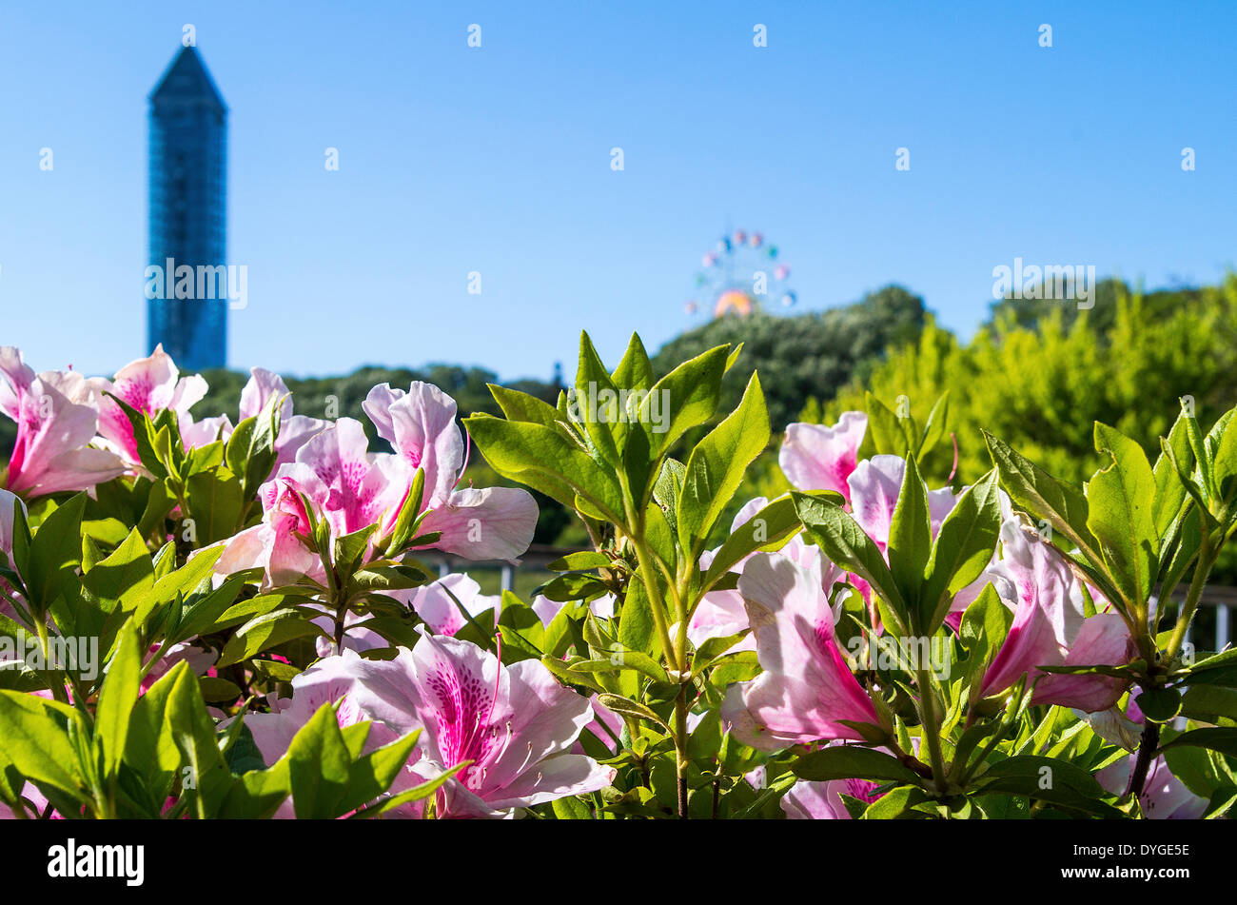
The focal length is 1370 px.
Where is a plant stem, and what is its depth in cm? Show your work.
Location: (1192, 594)
Endpoints: (1171, 659), (1210, 533)
Size in the image = √((1210 − 1171)² + (659 − 533)²) = 132 px
True size ≈ 3.8 cm
Depth = focal length × true size ÷ size in the image = 1370 × 3.8 ÷ 132 = 39.4 cm
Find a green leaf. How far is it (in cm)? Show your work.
Location: (1124, 513)
Endpoints: (1111, 429), (1138, 610)
Size in the image = √((1138 − 1111)² + (610 − 429)²) = 183 px
True size ≈ 5.3 cm
Depth = focal length × true size ÷ size in the image = 1370 × 5.3 ÷ 183 = 39.7 cm
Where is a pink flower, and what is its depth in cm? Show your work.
Location: (481, 726)
Endpoints: (353, 661), (605, 785)
Size in the image = √((605 − 353)² + (785 − 661)²) = 281 px
True size ≈ 7.8 cm
Depth = focal length × true size ÷ size in the image = 1370 × 7.8 ÷ 281 = 38.0 cm
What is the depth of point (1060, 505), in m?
0.398
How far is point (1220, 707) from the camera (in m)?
0.391
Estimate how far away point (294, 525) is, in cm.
45.0
